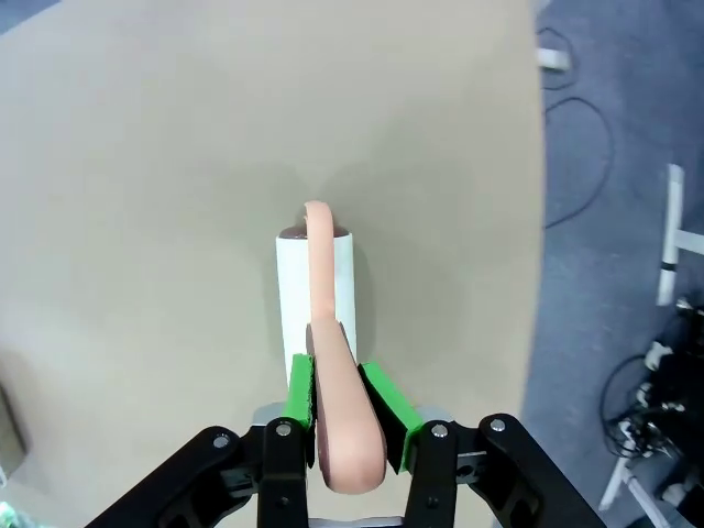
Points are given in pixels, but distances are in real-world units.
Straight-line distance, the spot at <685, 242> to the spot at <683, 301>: 24.8 cm.
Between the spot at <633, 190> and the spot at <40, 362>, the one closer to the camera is the spot at <40, 362>.
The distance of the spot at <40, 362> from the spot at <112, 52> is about 29.3 cm.
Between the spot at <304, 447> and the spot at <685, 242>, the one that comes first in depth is the spot at <304, 447>.
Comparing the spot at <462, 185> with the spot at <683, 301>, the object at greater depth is the spot at <683, 301>.
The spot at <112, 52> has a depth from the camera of 23.3 cm.
